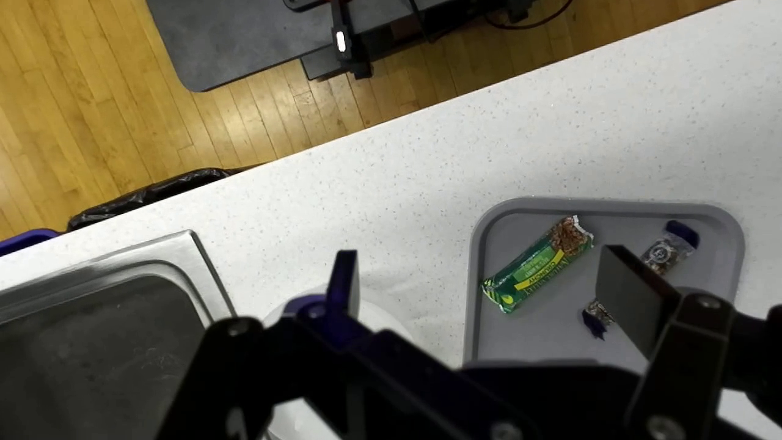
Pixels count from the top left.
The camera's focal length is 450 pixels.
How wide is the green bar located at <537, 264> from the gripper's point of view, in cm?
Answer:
About 4.1 cm
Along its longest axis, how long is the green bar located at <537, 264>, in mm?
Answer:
About 131 mm
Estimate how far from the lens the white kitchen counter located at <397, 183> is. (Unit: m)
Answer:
About 0.517 m
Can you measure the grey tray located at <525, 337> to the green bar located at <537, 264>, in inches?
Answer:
About 4.2 in
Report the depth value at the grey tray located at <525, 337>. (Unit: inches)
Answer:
About 21.7 in
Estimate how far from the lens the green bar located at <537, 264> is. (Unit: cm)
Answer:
About 50.1 cm
